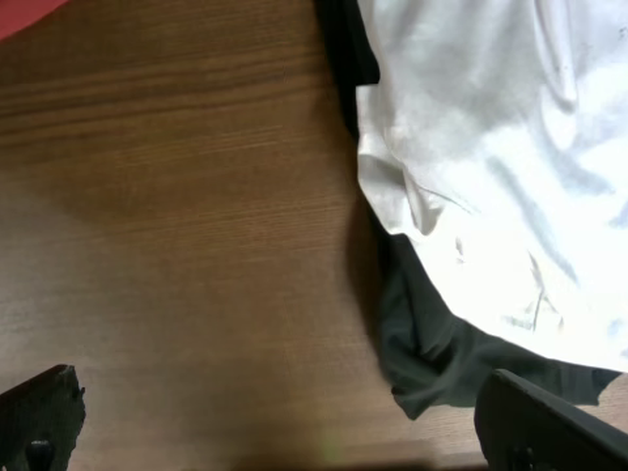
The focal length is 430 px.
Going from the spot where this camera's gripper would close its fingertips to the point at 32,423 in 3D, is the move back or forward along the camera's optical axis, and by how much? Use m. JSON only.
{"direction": "back", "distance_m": 0.022}

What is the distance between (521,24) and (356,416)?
0.282 meters

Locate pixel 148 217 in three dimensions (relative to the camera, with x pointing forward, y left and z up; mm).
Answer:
(281, 113, 12)

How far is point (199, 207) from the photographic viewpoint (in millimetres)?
279

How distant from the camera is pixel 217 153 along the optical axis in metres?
0.268

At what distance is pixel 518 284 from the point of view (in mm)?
248

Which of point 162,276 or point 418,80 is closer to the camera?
point 418,80

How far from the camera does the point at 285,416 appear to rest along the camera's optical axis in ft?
1.105

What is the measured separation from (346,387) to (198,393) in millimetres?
116

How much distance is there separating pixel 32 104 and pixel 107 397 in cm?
22.9

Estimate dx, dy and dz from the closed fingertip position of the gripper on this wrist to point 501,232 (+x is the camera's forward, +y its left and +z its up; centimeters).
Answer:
(12.3, -10.0, 3.6)

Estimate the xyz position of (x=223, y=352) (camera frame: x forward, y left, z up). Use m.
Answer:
(0.317, 0.069, -0.089)

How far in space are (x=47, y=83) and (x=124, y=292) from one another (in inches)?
5.84

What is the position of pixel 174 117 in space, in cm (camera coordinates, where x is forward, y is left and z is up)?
(25.9, 8.7, 7.4)

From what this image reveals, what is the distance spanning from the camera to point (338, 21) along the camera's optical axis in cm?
23.4

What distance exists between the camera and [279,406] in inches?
13.13

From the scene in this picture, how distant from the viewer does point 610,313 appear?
26.9 centimetres

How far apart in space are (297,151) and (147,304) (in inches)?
6.17

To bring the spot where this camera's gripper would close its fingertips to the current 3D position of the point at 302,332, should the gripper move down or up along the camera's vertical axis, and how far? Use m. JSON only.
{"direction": "down", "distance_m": 0.037}

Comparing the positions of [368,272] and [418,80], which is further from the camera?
[368,272]

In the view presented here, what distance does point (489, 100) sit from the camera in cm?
19.6

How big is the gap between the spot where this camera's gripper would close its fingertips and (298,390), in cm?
24.9

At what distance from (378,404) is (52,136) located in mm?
302

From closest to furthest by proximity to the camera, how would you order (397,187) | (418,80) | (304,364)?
(418,80)
(397,187)
(304,364)

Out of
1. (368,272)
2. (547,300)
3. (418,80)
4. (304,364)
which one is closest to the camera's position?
(418,80)

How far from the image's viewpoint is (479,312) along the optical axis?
0.834ft

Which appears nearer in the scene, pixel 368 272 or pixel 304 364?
pixel 368 272
